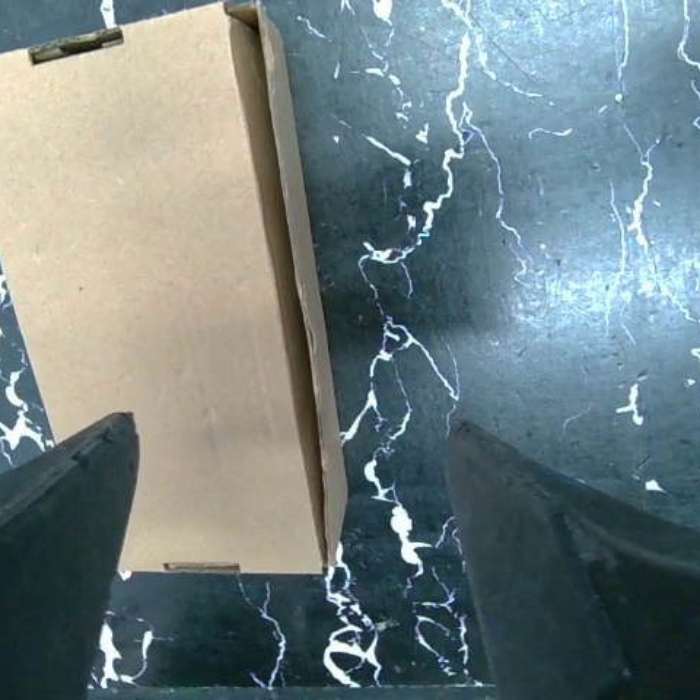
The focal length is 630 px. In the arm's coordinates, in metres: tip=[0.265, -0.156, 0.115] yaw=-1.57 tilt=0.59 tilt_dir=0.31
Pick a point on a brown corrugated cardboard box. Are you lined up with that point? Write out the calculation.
Brown corrugated cardboard box: at (127, 123)
Where the gripper would land: (345, 323)
Error right in the picture: about -0.056 m
Error up in the picture: about 0.070 m
Picture right, in the arm's axes = (cos(yaw), sin(yaw)) = (cos(-1.57), sin(-1.57)) = (0.001, -1.000)
Picture up, in the arm's axes = (-sin(yaw), cos(yaw)) = (1.000, 0.001)
Move = error right * picture right + error up * picture up = -0.056 * (0.001, -1.000) + 0.070 * (1.000, 0.001) = (0.070, 0.056) m
Goal = tip + move = (0.265, -0.156) + (0.070, 0.056) = (0.335, -0.100) m
Length of the move = sqrt(0.070^2 + 0.056^2) = 0.090 m
Lined up (within 0.02 m)? 0.090 >= 0.02, so no
